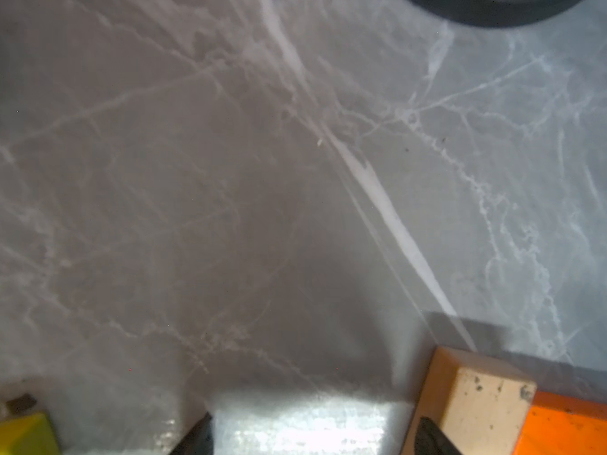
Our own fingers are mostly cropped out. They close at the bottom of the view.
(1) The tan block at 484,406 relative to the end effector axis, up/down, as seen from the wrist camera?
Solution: Moving 0.3 inches up aligns it.
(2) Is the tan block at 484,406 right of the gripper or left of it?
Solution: Looks like right.
